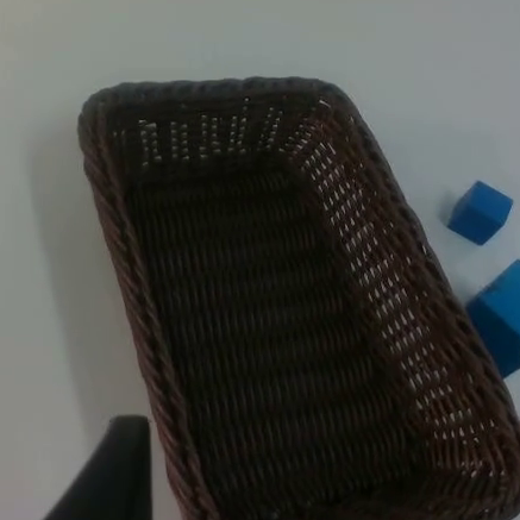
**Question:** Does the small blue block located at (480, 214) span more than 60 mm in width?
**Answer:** No.

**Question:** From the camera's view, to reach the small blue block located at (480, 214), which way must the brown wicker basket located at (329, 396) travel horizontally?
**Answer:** right

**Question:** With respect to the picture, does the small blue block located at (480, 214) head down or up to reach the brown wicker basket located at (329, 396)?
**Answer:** down

